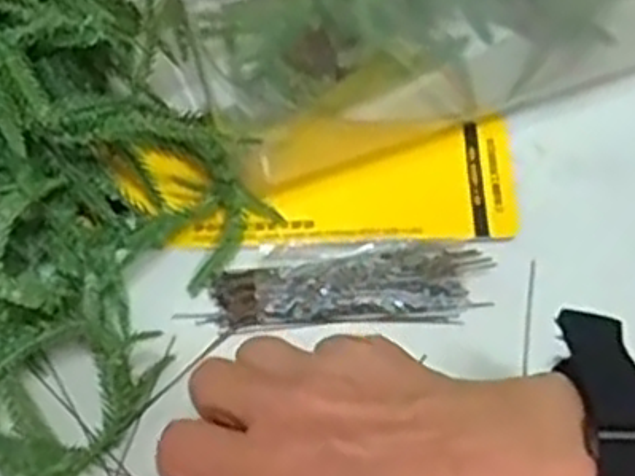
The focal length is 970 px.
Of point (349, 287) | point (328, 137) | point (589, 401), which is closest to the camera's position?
point (589, 401)

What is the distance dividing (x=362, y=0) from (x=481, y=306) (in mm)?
159

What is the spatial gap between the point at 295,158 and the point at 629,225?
15.7 cm

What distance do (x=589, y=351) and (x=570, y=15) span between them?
25.2 centimetres

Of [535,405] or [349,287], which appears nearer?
[535,405]

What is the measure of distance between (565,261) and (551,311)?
0.085 ft

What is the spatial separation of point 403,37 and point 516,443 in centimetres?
26.1

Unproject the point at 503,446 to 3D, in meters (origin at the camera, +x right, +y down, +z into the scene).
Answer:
(0.057, 0.064, 0.292)

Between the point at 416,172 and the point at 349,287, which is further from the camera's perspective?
the point at 416,172

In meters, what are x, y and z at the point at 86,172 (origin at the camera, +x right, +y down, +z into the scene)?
(-0.103, -0.029, 0.435)

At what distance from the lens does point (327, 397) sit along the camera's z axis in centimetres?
32.0

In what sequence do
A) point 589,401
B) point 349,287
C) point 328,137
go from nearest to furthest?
point 589,401
point 349,287
point 328,137

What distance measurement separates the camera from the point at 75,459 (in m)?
0.376

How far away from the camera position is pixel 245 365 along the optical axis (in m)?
0.357

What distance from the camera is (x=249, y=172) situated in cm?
45.8

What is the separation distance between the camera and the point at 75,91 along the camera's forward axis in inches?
18.14

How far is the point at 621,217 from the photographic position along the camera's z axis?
455 millimetres

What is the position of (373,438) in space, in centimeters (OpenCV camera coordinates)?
(1.8, 6.4, 30.3)

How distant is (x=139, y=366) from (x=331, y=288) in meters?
0.091

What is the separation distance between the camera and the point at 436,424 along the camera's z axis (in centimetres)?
30.1

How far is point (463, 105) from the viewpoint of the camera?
490 millimetres

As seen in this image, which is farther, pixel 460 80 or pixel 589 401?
pixel 460 80

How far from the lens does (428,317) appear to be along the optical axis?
1.385ft
